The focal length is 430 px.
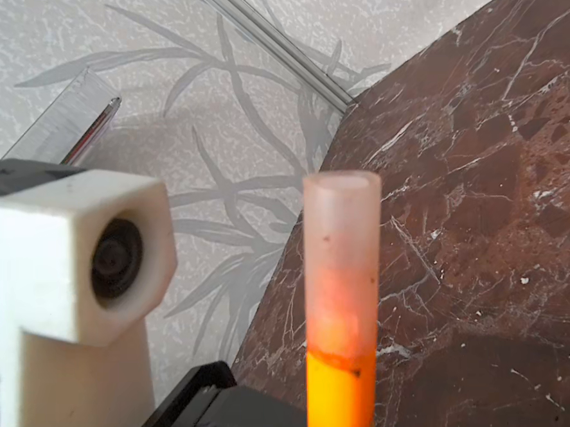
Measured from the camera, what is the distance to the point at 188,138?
78.3 cm

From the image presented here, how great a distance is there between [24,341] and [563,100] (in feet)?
1.336

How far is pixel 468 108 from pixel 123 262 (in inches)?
18.04

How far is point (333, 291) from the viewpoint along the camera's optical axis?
89mm

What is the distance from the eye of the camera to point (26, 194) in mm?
97

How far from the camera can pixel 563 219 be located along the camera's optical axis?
28.7 centimetres

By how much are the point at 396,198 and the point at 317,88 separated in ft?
1.496

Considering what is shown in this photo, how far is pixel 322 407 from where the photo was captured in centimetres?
9.6

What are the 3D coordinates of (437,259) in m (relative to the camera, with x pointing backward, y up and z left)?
(-0.388, -0.041, -0.144)

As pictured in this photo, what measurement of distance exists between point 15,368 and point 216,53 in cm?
79.6

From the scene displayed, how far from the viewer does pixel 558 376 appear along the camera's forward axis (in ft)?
0.777

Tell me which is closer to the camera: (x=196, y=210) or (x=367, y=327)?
(x=367, y=327)

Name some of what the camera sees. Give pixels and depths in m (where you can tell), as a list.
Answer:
- translucent pinkish cap (342, 241)
- slim orange marker pen (340, 395): 0.094 m

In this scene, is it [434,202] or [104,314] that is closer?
[104,314]

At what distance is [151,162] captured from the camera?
2.459 ft

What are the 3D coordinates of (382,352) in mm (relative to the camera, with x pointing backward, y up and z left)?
(-390, -121, -91)

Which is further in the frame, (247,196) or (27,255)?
(247,196)

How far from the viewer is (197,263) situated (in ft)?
2.471
